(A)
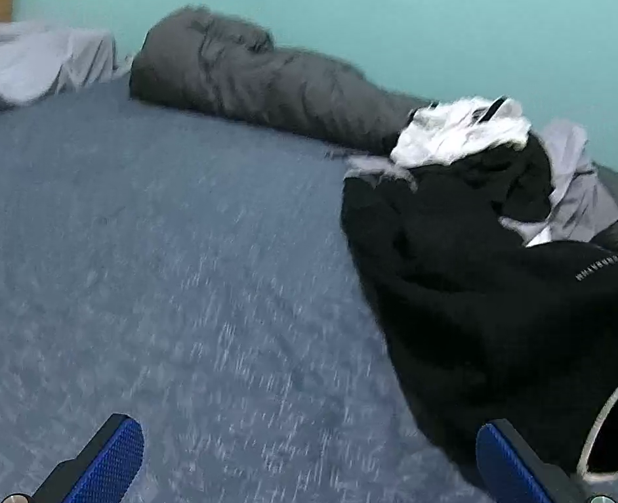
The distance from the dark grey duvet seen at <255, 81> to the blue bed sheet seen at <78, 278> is 66.0 cm.
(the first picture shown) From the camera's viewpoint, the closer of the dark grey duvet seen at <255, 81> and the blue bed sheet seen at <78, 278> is the blue bed sheet.
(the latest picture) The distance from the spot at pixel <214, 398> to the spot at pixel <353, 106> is 74.6 cm.
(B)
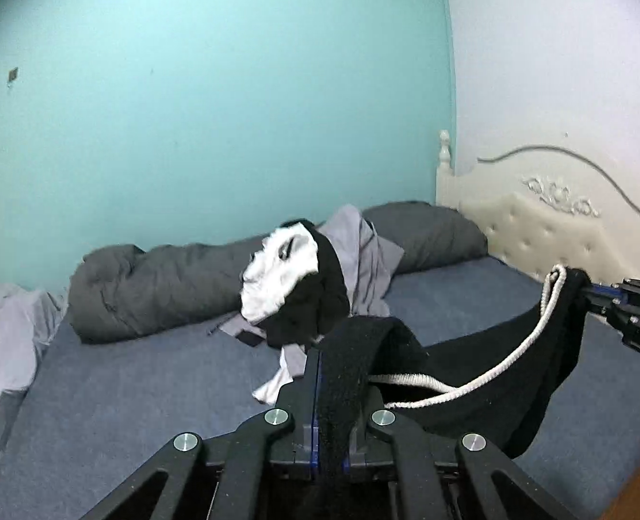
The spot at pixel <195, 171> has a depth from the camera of 113.2 cm.
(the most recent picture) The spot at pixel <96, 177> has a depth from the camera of 97.0 cm.
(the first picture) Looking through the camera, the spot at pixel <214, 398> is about 27.0 cm away.
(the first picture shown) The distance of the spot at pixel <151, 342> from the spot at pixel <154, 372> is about 3.1 cm.
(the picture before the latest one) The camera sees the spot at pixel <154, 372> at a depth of 27.3 cm.
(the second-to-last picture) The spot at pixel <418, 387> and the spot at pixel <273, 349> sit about 12.8 cm from each other.
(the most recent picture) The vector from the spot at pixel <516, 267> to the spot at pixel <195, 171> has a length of 145.9 cm.
